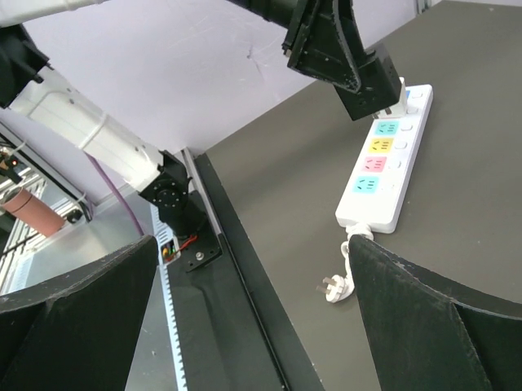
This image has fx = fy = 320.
The plug @ (x=339, y=288) lies to the gripper's right.
Only counting the approach direction, the plug @ (x=339, y=288) is forward of the fingertip plane by 8.3 centimeters.
